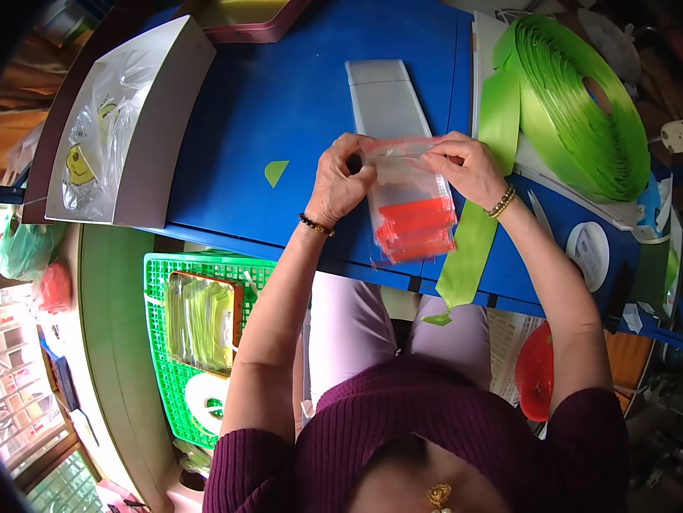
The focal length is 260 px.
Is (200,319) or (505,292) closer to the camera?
(505,292)

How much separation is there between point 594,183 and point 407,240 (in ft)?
1.026

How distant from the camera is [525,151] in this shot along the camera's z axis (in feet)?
1.012

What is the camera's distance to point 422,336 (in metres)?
0.489

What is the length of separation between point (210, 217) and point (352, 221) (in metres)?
0.214

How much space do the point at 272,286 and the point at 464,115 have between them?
14.77 inches

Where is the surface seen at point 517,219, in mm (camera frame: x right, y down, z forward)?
(197, -44, 246)

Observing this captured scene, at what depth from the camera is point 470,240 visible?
346mm

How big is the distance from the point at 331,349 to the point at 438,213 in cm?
29.3

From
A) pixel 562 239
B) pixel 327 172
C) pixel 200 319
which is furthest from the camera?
pixel 200 319

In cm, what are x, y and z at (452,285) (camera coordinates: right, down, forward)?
(15.8, 4.0, 35.1)

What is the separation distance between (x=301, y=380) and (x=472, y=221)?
452mm

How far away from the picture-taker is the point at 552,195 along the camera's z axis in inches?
13.00

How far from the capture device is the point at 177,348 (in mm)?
538

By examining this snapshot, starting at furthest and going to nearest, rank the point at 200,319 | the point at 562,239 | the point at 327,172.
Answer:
the point at 200,319, the point at 562,239, the point at 327,172

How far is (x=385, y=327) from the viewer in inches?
19.20

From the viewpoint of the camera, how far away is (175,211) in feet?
1.188

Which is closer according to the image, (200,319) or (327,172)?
(327,172)

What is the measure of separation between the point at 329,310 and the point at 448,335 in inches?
8.97

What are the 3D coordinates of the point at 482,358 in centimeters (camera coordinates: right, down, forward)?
(28.2, 20.4, 44.3)

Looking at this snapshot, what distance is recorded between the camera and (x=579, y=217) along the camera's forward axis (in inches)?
12.72

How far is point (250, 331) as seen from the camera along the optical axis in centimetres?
28.6
